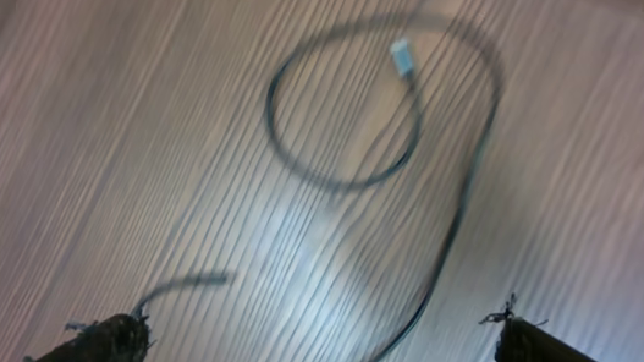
[request] How far away from the viewer does pixel x=577, y=299 sit in cm? Answer in a sentence.
[reply] The camera sees pixel x=577, y=299 at a depth of 31.3 centimetres.
[request] What distance separates pixel x=513, y=40 from the camera in cm? Answer in a sentence.
[reply] Pixel x=513, y=40 is at a depth of 34.2 centimetres.
[request] Estimate how far from the lens pixel x=1, y=169 is. [cm] Answer in a sentence.
[reply] The distance from the camera to pixel x=1, y=169 is 38.1 centimetres.
[request] what is distance of pixel x=350, y=89 to the camera
[cm] Answer in a sentence.
[reply] The range from the camera to pixel x=350, y=89 is 35.3 centimetres.
[request] Give me the depth of pixel x=31, y=248. [cm] Answer in a sentence.
[reply] From the look of it, pixel x=31, y=248 is 36.8 centimetres from the camera.
[request] 20 centimetres — is pixel x=370, y=67 closer than that to the camera? Yes or no?
[reply] no
[request] What is the depth value of pixel x=154, y=319 in cm? Answer in a sentence.
[reply] The distance between the lens and pixel x=154, y=319 is 34.8 centimetres.
